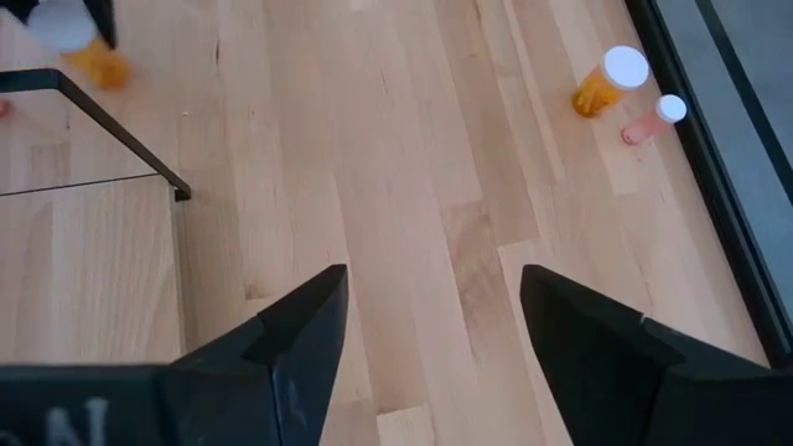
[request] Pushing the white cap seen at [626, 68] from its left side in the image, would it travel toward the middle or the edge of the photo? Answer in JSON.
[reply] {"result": "the edge"}
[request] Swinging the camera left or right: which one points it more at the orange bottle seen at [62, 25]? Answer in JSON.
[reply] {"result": "left"}
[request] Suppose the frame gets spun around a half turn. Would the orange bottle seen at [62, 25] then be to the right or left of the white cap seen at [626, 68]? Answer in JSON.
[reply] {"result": "right"}
